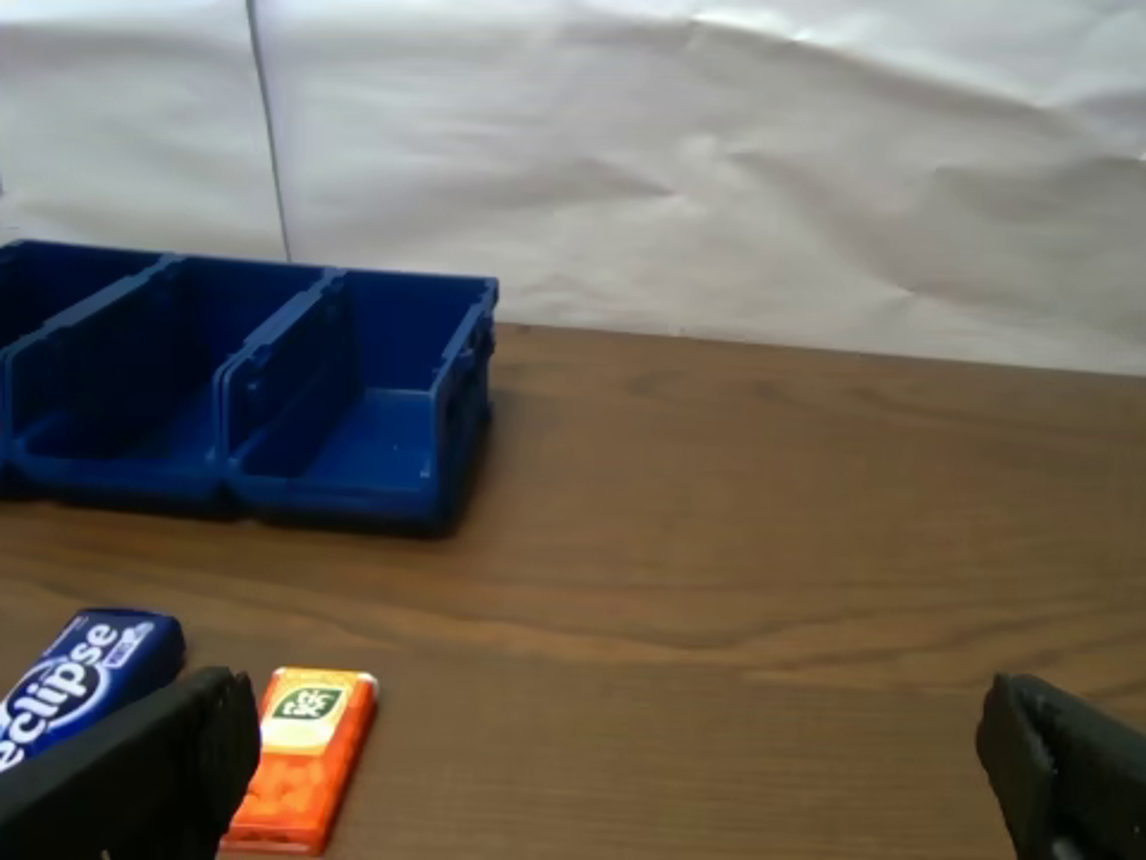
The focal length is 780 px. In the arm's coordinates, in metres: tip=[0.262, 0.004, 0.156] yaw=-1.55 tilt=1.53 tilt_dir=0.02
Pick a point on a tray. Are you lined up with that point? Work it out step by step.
Tray: pixel (225, 392)
Spot straight below the gripper: below the image
Gap right in the image ~ -0.175 m
Gap up in the image ~ 0.233 m
Image right, in the arm's axes = (cos(yaw), sin(yaw)) = (cos(-1.55), sin(-1.55)) = (0.021, -1.000)
Image up, in the arm's axes = (-sin(yaw), cos(yaw)) = (1.000, 0.021)
Move = gap right * image right + gap up * image up = -0.175 * (0.021, -1.000) + 0.233 * (1.000, 0.021) = (0.229, 0.180) m
New position = tip + move = (0.262, 0.004) + (0.229, 0.180) = (0.491, 0.184) m
Length of the move = sqrt(0.229**2 + 0.180**2) = 0.291 m
Lined up (within 0.02 m)? 0.291 >= 0.02, so no
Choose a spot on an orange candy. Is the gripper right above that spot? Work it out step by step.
Orange candy: pixel (302, 722)
Spot straight below the gripper: below the image
Gap right in the image ~ -0.102 m
Gap up in the image ~ 0.104 m
Image right, in the arm's axes = (cos(yaw), sin(yaw)) = (cos(-1.55), sin(-1.55)) = (0.021, -1.000)
Image up, in the arm's axes = (-sin(yaw), cos(yaw)) = (1.000, 0.021)
Move = gap right * image right + gap up * image up = -0.102 * (0.021, -1.000) + 0.104 * (1.000, 0.021) = (0.102, 0.104) m
New position = tip + move = (0.262, 0.004) + (0.102, 0.104) = (0.364, 0.108) m
Length of the move = sqrt(0.102**2 + 0.104**2) = 0.146 m
Lined up (within 0.02 m)? 0.146 >= 0.02, so no
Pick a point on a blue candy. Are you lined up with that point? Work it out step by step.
Blue candy: pixel (60, 693)
Spot straight below the gripper: below the image
Gap right in the image ~ -0.181 m
Gap up in the image ~ 0.105 m
Image right, in the arm's axes = (cos(yaw), sin(yaw)) = (cos(-1.55), sin(-1.55)) = (0.021, -1.000)
Image up, in the arm's axes = (-sin(yaw), cos(yaw)) = (1.000, 0.021)
Move = gap right * image right + gap up * image up = -0.181 * (0.021, -1.000) + 0.105 * (1.000, 0.021) = (0.101, 0.183) m
New position = tip + move = (0.262, 0.004) + (0.101, 0.183) = (0.363, 0.187) m
Length of the move = sqrt(0.101**2 + 0.183**2) = 0.209 m
Lined up (within 0.02 m)? 0.209 >= 0.02, so no
